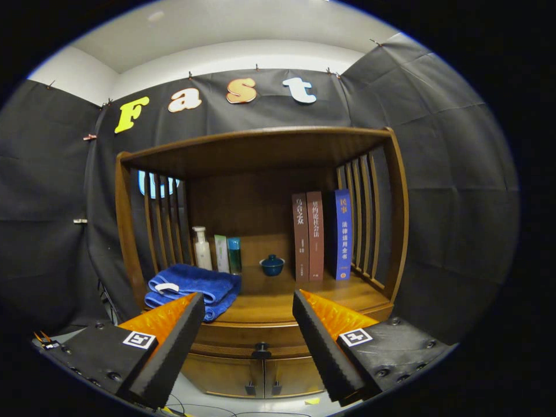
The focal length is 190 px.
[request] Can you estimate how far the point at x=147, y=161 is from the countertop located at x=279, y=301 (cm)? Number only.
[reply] 44.7
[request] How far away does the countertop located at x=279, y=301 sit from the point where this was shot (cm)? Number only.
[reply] 37.2
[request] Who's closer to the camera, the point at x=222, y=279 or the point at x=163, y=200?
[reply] point at x=222, y=279
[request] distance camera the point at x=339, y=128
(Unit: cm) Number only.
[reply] 28.4
